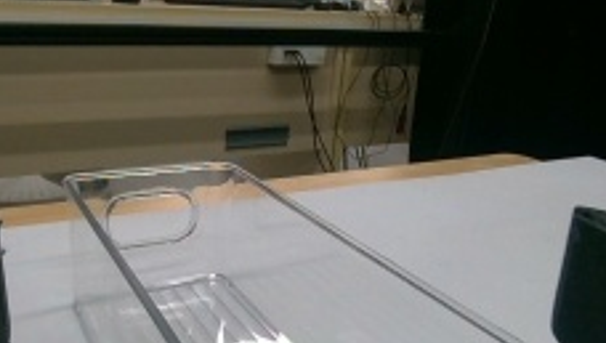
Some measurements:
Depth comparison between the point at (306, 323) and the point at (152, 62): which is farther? The point at (152, 62).
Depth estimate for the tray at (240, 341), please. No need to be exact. Roughly 288mm.
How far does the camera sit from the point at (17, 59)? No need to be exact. Roughly 1298mm.
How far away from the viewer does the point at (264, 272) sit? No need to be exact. Roughly 308mm.
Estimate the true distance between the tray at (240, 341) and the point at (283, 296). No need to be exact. Roughly 32mm.
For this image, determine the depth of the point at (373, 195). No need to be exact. Roughly 540mm.
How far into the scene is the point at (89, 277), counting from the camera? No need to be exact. Roughly 269mm.
